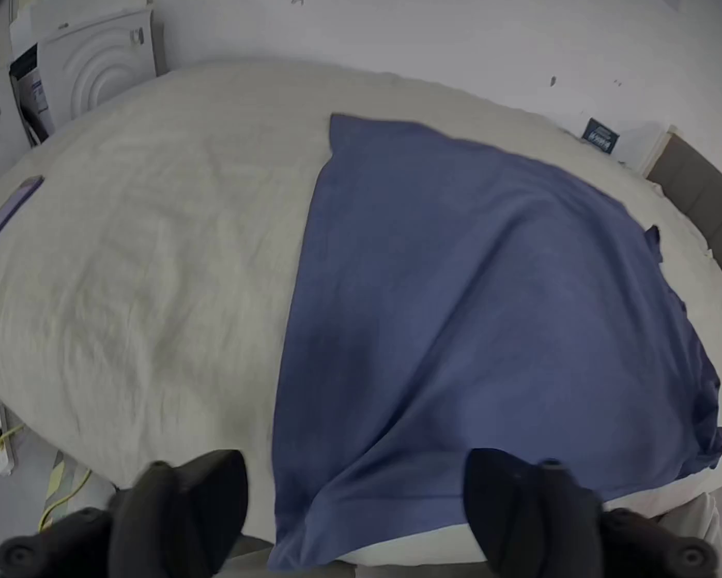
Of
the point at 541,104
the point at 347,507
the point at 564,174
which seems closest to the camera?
the point at 347,507

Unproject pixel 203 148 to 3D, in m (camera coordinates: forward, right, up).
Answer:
(0.319, -0.200, 0.187)

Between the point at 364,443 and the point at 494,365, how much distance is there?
105mm

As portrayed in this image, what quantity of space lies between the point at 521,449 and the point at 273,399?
16.0 centimetres

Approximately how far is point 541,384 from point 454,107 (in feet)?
2.15

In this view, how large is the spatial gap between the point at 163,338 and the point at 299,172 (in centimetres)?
21.7

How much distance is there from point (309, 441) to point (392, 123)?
1.468 ft

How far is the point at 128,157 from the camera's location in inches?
12.00

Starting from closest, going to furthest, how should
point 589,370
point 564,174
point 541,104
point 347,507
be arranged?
point 347,507, point 589,370, point 564,174, point 541,104

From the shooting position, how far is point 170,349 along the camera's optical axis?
158 millimetres

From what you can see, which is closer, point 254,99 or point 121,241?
point 121,241

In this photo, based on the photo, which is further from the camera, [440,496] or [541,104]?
[541,104]

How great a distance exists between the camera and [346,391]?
162mm

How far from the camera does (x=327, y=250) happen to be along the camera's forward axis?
228 millimetres

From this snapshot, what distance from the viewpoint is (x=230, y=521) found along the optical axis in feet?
0.22

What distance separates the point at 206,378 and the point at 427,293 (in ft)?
0.53

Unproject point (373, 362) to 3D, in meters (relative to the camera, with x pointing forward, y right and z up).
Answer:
(0.175, 0.008, -0.045)

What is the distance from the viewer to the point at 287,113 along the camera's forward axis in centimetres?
41.1

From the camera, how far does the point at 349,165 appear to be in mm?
316

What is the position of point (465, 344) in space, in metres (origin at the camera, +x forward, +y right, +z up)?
(0.191, 0.073, -0.037)

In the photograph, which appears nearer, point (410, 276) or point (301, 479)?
point (301, 479)

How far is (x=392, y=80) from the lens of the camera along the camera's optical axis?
2.348ft

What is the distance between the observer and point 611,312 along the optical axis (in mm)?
244
